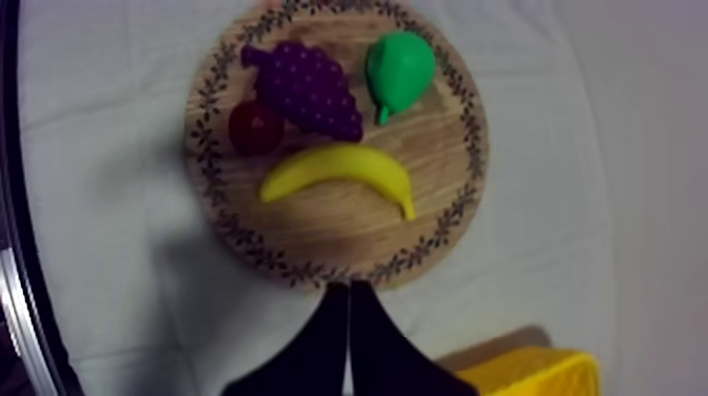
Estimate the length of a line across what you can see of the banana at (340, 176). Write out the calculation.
Real span ≈ 12.3 cm
Edges: (273, 168), (408, 185)
Span in the image = √((408 - 273)² + (185 - 168)²) = 136 px
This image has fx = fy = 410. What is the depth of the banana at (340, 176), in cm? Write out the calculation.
Distance from the camera = focal length × real span / span in the image = 410 × 12.3 / 136 = 37.1 cm
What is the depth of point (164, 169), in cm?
32.7
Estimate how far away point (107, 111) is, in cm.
30.7
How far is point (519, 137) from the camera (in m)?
0.46
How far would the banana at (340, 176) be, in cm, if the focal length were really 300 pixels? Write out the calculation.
Distance from the camera = focal length × real span / span in the image = 300 × 12.3 / 136 = 27.1 cm
